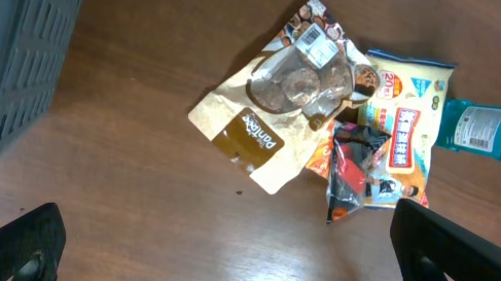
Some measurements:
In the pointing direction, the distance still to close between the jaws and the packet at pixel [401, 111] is 33.7cm.
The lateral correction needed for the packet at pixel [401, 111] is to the right.
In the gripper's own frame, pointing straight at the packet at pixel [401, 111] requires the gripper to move down.
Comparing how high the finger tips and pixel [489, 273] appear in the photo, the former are higher.
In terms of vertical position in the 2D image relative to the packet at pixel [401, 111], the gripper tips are further down.
